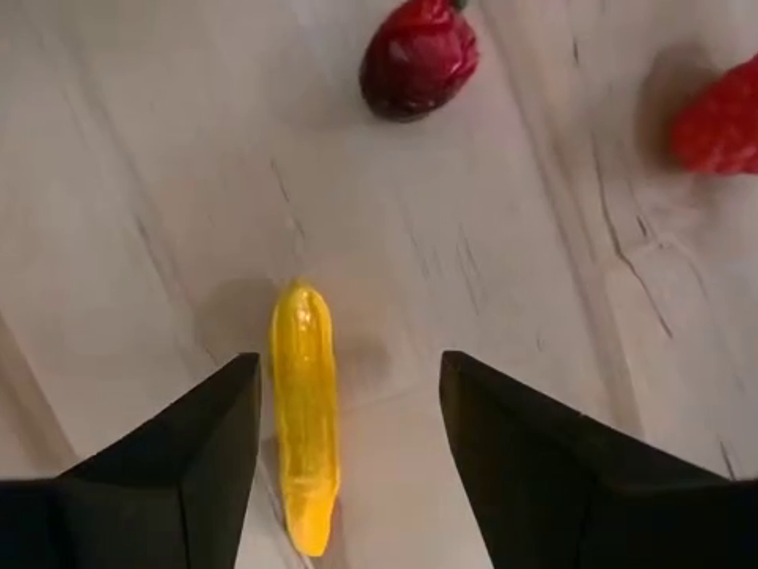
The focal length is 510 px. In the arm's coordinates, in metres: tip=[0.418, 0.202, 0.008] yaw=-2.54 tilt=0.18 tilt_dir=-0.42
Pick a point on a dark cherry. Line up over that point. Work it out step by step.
Dark cherry: at (419, 59)
Where the gripper would land: (358, 355)
Error right in the picture: about 0.009 m
Error up in the picture: about 0.061 m
Picture right, in the arm's axes = (cos(yaw), sin(yaw)) = (cos(-2.54), sin(-2.54)) = (-0.824, -0.566)
Picture up, in the arm's axes = (-sin(yaw), cos(yaw)) = (0.566, -0.824)
Move = error right * picture right + error up * picture up = 0.009 * (-0.824, -0.566) + 0.061 * (0.566, -0.824) = (0.027, -0.055) m
New position = tip + move = (0.418, 0.202) + (0.027, -0.055) = (0.445, 0.147) m
Distance to move = sqrt(0.027^2 + (-0.055)^2) = 0.061 m
Lined up to begin with (within 0.02 m)? 0.061 >= 0.02, so no
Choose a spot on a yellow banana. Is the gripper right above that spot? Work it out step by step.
Yellow banana: at (305, 414)
Where the gripper would land: (358, 355)
Error right in the picture: about -0.011 m
Error up in the picture: about -0.011 m
Picture right, in the arm's axes = (cos(yaw), sin(yaw)) = (cos(-2.54), sin(-2.54)) = (-0.824, -0.566)
Picture up, in the arm's axes = (-sin(yaw), cos(yaw)) = (0.566, -0.824)
Move = error right * picture right + error up * picture up = -0.011 * (-0.824, -0.566) + (-0.011) * (0.566, -0.824) = (0.003, 0.015) m
New position = tip + move = (0.418, 0.202) + (0.003, 0.015) = (0.421, 0.217) m
Distance to move = sqrt(0.003^2 + 0.015^2) = 0.015 m
Lined up (within 0.02 m)? 0.015 < 0.02, so yes
